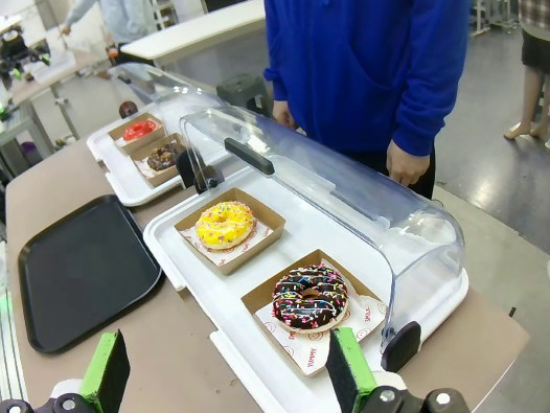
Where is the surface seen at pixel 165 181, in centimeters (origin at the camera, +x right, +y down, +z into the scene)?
(-22.4, -5.3, 75.6)

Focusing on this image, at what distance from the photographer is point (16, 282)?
619 mm

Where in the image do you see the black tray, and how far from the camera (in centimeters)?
(84, 267), 61.8 centimeters

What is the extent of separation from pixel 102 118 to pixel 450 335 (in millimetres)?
3609

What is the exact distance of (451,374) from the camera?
37.1 cm

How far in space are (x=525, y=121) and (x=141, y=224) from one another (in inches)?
87.67

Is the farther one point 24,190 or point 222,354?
point 24,190

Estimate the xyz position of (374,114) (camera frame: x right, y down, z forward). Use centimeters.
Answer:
(18.8, -17.2, 67.7)

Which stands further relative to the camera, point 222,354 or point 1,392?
point 1,392

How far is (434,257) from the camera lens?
34.6cm

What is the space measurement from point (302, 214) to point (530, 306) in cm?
117.8

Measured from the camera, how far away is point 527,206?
63.24 inches

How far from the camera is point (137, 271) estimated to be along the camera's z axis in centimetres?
58.8

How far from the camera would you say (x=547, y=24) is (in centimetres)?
142.2

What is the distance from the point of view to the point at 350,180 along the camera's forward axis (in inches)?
15.70

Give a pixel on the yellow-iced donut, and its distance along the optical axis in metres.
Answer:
(225, 224), 0.579 metres

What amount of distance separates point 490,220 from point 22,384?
1.848 m

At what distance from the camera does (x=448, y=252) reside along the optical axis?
1.176 feet

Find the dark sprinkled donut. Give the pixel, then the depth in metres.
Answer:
[311, 296], 0.446 metres

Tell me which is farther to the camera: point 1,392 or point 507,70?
point 507,70
